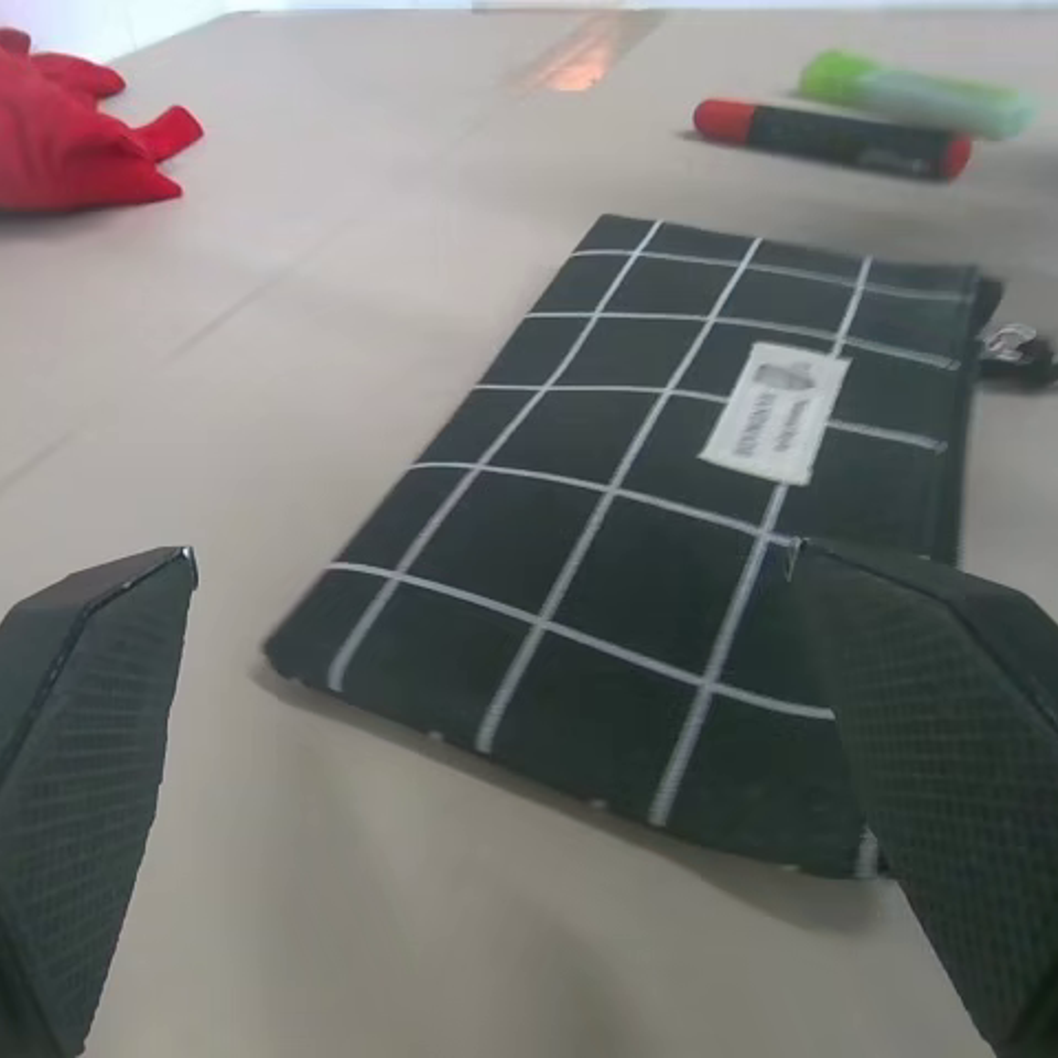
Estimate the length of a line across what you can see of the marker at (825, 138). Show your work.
Real size ≈ 12.3 cm
Edge pixels: (696, 120), (966, 159)
Size in pixels = √((966 − 696)² + (159 − 120)²) = 273 px
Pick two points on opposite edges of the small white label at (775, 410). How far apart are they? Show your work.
Real size ≈ 2.4 cm
Edge pixels: (732, 396), (826, 427)
Size in pixels = √((826 − 732)² + (427 − 396)²) = 99 px
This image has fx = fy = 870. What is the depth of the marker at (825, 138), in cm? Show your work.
Depth = focal length × real size / size in pixels = 870 × 12.3 / 273 = 39.2 cm
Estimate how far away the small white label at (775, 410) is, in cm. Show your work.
Depth = focal length × real size / size in pixels = 870 × 2.4 / 99 = 21.1 cm
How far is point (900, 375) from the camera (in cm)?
22.8
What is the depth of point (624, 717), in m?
0.161
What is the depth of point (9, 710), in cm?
6.4
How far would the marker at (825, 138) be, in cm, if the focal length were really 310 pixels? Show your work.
Depth = focal length × real size / size in pixels = 310 × 12.3 / 273 = 14.0 cm
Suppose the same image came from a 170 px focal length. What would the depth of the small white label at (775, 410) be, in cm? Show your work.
Depth = focal length × real size / size in pixels = 170 × 2.4 / 99 = 4.1 cm
